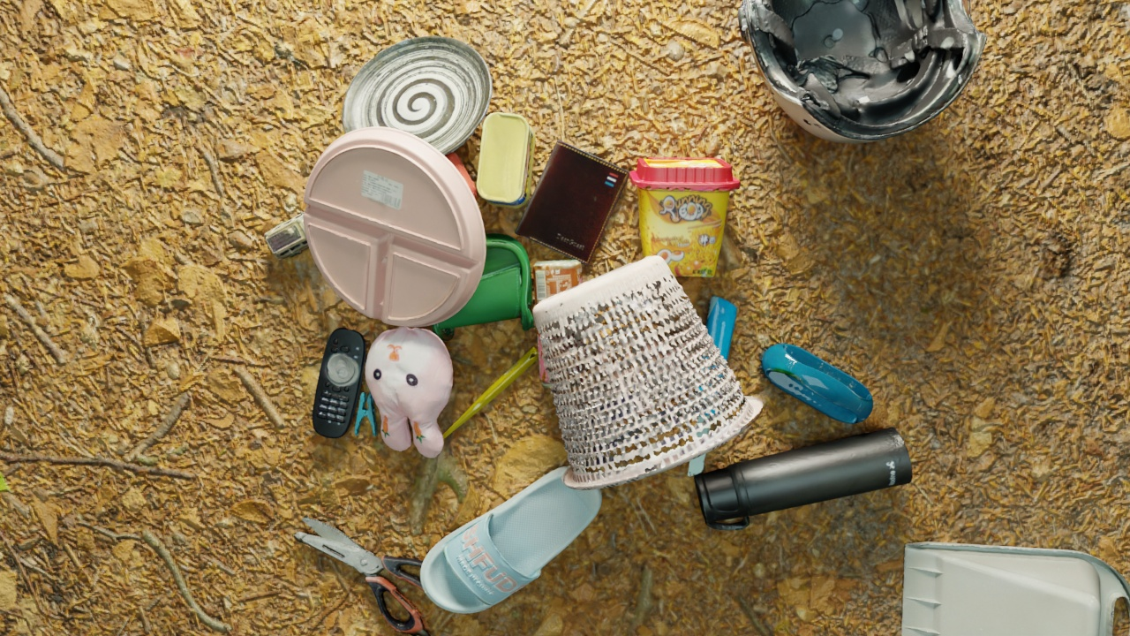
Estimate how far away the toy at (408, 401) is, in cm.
96.0
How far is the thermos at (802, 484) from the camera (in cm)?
97.0
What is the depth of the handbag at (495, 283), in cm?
95.2
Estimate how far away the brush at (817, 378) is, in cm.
94.7
